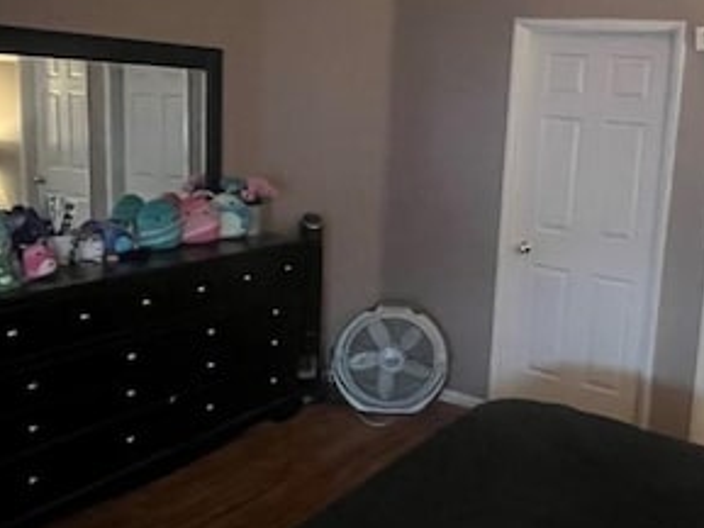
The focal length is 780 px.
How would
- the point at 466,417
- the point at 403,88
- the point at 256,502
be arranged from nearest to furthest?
the point at 466,417 → the point at 256,502 → the point at 403,88

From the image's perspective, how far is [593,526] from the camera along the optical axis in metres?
1.77

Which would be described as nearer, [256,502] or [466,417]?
[466,417]

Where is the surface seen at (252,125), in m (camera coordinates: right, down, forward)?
(-0.47, -0.69, 3.91)

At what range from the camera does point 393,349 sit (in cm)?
372

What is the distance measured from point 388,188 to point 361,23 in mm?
832

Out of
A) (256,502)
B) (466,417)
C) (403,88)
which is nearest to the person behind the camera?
(466,417)

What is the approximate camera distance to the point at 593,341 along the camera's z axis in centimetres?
349

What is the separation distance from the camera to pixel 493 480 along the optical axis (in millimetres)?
1961

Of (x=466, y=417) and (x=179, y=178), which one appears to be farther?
(x=179, y=178)

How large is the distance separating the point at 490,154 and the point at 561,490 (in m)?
1.99

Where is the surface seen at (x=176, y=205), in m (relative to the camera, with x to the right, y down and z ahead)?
(-0.71, -0.26, 3.42)

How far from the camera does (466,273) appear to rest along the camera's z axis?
379 cm

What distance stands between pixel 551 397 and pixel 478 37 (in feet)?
5.69

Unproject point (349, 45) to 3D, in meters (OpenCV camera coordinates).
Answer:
(0.00, -1.08, 3.81)

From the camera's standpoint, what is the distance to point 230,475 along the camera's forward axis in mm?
3319

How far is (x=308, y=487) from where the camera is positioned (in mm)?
3213

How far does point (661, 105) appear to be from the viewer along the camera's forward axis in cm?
310

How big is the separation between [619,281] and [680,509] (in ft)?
5.46

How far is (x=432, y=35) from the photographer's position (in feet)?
12.0

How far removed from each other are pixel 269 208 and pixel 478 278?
3.57 feet

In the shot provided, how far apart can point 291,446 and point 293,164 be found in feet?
4.40
